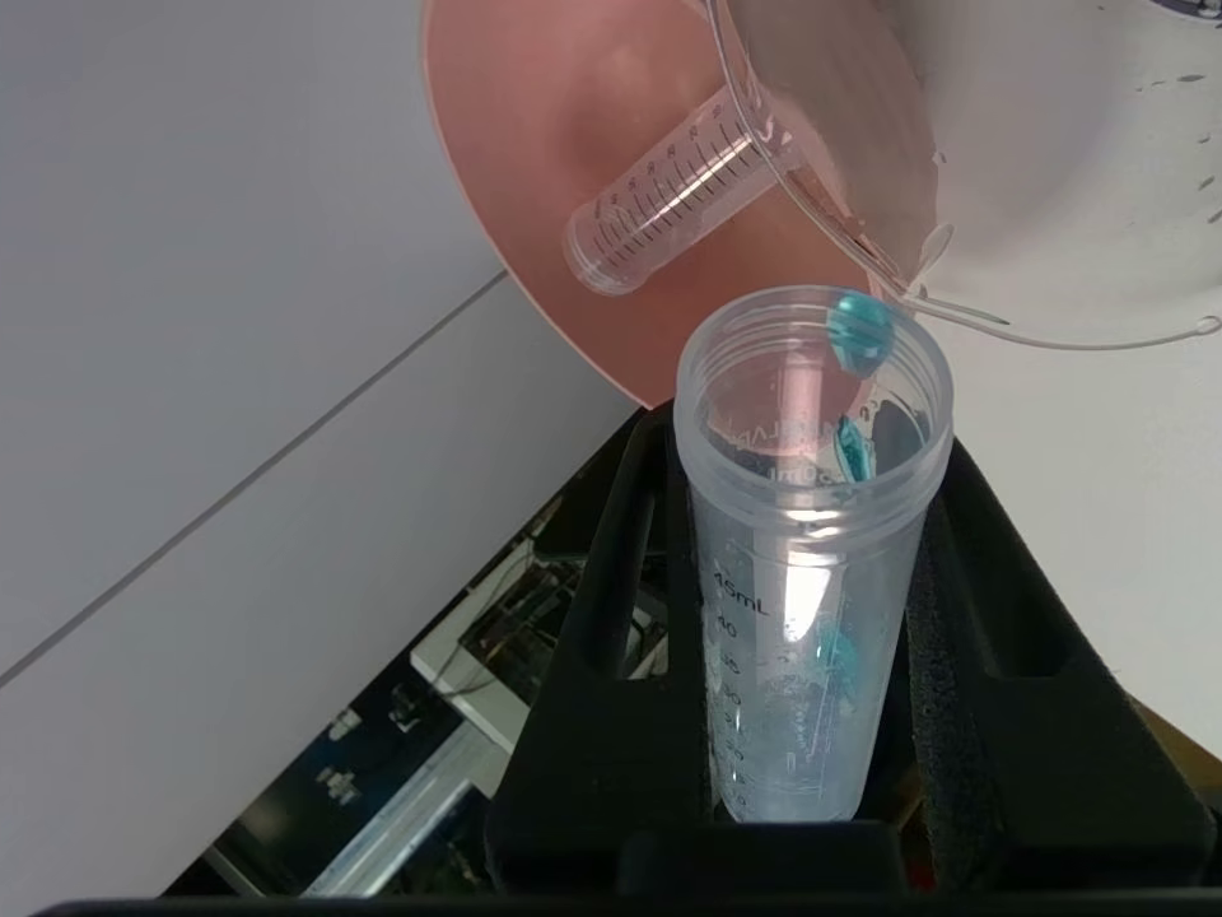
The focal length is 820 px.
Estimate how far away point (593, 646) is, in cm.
8.5
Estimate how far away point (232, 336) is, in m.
0.307
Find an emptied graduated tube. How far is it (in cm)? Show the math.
Pixel: (703, 173)
Opposite edges: (636, 162), (697, 241)
Size in pixels = √((697 - 636)² + (241 - 162)²) = 100 px
Physical size ≈ 2.8 cm
Distance = focal length · physical size / size in pixels = 820 · 2.8 / 100 = 23.0 cm
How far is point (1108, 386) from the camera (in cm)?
25.1
